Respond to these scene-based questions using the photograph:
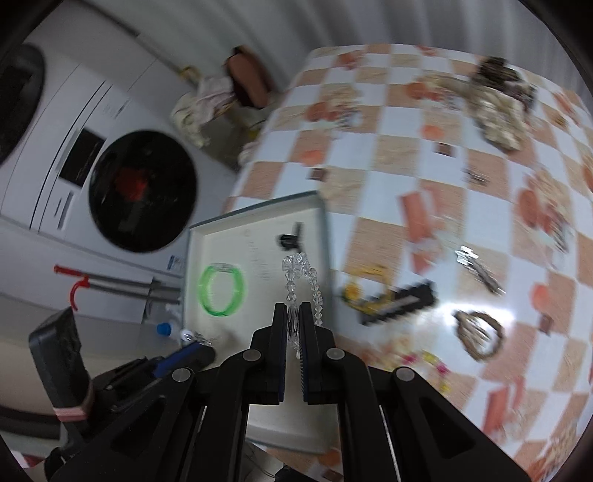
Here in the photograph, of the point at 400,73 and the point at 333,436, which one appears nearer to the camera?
the point at 333,436

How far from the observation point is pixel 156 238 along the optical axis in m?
0.833

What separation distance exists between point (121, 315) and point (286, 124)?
96.8 cm

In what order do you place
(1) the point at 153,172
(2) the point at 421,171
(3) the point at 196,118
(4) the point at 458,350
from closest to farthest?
(4) the point at 458,350, (2) the point at 421,171, (3) the point at 196,118, (1) the point at 153,172

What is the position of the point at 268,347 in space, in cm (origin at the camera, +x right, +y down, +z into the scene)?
(-0.9, 3.7, 8.5)

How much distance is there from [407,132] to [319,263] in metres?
0.216

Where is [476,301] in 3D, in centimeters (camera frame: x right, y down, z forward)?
(18.8, 4.9, 17.0)

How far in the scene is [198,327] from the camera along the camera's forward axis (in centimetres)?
31.2

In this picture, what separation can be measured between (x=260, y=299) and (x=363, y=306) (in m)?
0.125

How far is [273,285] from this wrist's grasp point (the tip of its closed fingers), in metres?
0.146

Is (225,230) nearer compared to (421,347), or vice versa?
(421,347)

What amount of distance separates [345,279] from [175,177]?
86.8cm

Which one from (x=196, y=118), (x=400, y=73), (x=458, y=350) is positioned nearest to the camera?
(x=458, y=350)

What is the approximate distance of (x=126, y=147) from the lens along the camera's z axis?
60.7 cm

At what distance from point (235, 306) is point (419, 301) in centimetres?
21.8

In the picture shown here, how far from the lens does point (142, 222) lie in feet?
2.487

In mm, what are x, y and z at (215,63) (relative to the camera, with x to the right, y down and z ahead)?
(-321, -817, 693)

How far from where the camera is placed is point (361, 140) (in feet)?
0.917

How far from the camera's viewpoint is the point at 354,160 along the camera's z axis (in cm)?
27.6

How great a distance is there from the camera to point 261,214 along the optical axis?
11.61 inches

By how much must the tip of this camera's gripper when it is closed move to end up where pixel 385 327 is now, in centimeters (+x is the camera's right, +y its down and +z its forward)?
(9.6, 3.9, 8.0)

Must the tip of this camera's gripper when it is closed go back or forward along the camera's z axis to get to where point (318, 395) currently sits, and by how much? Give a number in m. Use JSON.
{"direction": "back", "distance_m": 0.065}

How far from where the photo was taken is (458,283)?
18.5 cm

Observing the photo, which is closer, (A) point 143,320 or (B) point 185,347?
(B) point 185,347

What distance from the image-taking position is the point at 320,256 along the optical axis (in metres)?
0.258

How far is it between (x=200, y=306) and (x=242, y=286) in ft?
0.290

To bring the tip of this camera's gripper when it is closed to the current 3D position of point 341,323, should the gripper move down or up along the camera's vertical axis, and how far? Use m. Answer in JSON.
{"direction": "down", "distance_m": 0.039}
